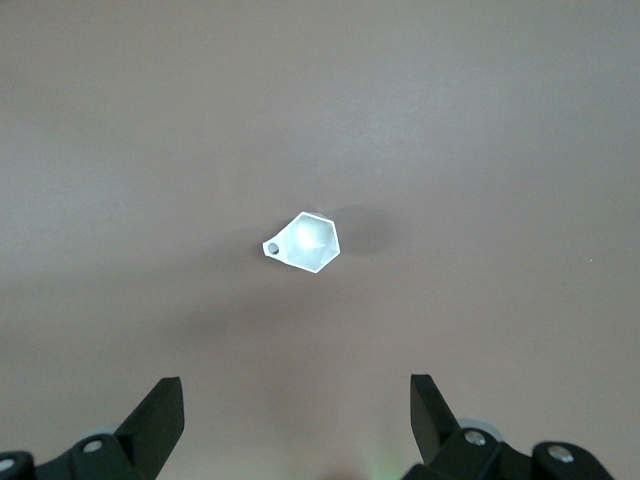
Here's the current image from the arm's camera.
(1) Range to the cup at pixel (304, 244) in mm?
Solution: 620 mm
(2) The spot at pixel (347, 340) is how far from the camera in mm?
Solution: 660 mm
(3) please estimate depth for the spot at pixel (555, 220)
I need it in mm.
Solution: 601 mm
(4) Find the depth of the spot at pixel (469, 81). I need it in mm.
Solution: 570 mm
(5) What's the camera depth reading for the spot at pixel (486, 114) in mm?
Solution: 578 mm
